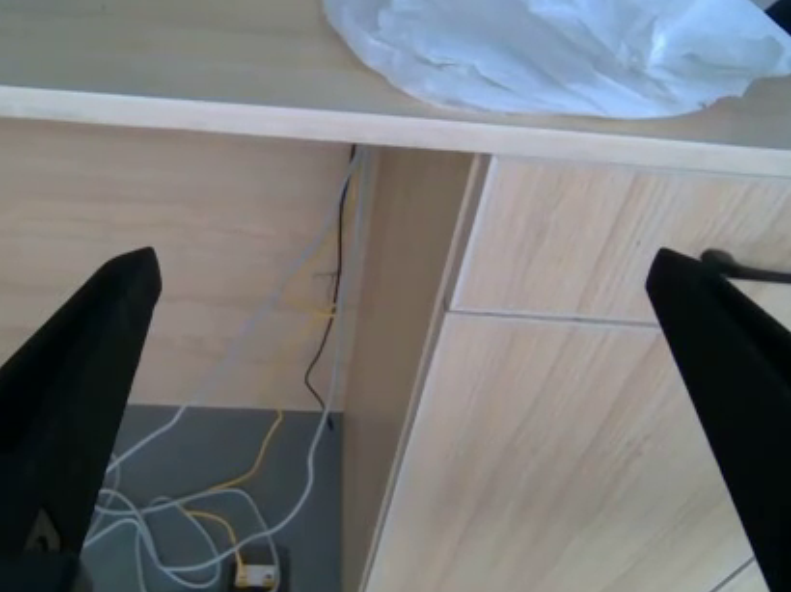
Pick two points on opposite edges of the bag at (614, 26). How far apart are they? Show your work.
Real span ≈ 24.6 cm
Edges: (329, 16), (786, 33)
Span in pixels = √((786 - 329)² + (33 - 16)²) = 457 px
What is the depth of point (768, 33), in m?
0.289
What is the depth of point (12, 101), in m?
0.327
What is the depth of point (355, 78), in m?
0.364
